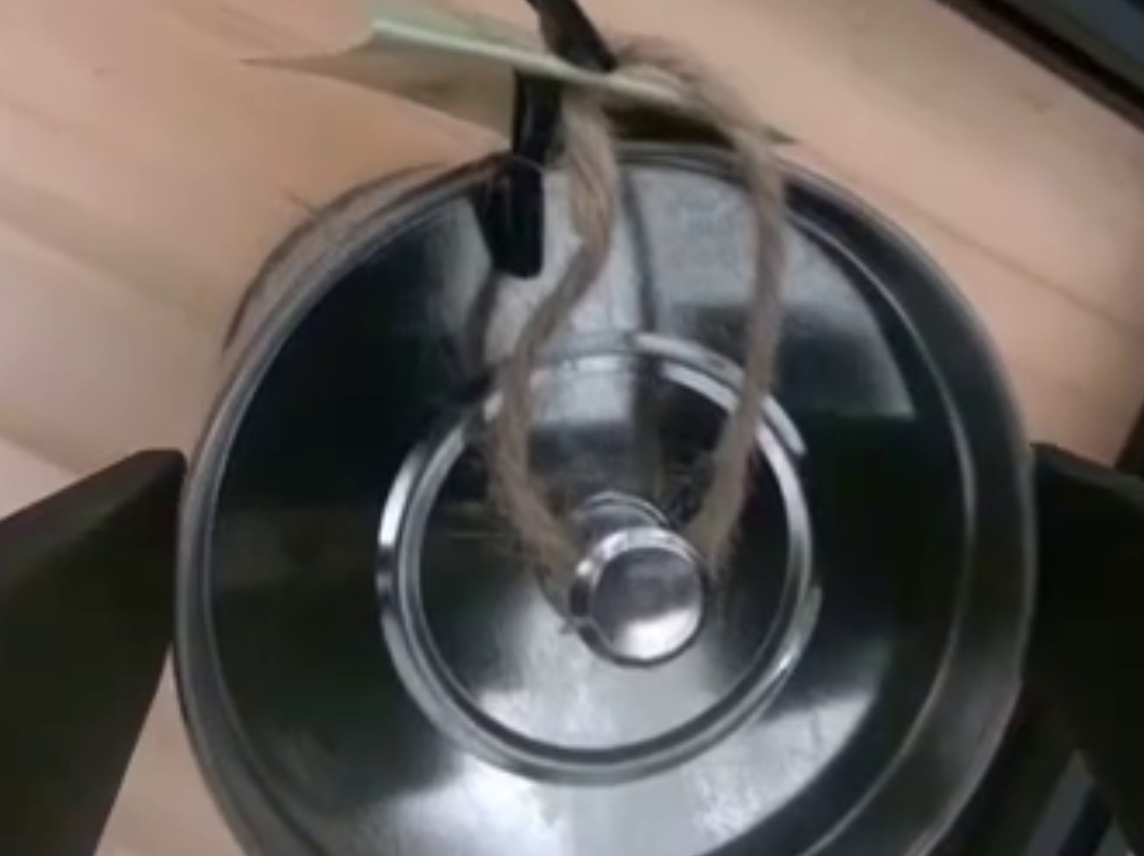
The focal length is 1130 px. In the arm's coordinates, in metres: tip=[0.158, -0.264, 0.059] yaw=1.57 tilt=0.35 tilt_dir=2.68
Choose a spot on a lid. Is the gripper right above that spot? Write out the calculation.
Lid: pixel (653, 732)
Going straight down, the gripper lands at: (599, 491)
Offset right in the picture ≈ 0.002 m
Offset up in the picture ≈ -0.019 m
Picture right, in the arm's axes = (cos(yaw), sin(yaw)) = (cos(1.57), sin(1.57)) = (0.001, 1.000)
Picture up, in the arm's axes = (-sin(yaw), cos(yaw)) = (-1.000, 0.001)
Move = offset right × picture right + offset up × picture up = 0.002 × (0.001, 1.000) + (-0.019) × (-1.000, 0.001) = (0.019, 0.002) m
Goal = tip + move = (0.158, -0.264) + (0.019, 0.002) = (0.177, -0.262) m
Distance to move = √(0.019² + 0.002²) = 0.019 m
Lined up (within 0.02 m)? 0.019 < 0.02, so yes
